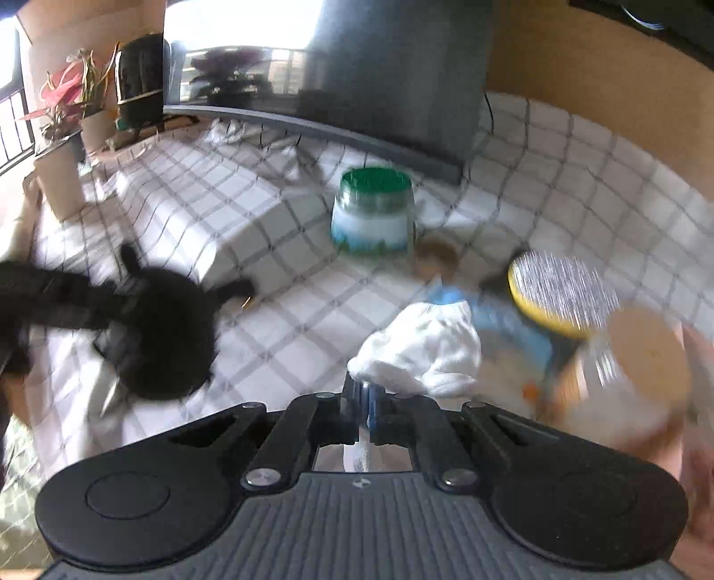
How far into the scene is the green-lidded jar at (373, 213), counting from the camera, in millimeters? 282
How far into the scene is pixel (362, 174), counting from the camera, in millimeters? 293
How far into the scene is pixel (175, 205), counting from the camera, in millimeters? 346
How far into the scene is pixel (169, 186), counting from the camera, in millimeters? 382
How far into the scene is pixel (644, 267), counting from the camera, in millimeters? 270
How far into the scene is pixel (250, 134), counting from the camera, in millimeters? 486
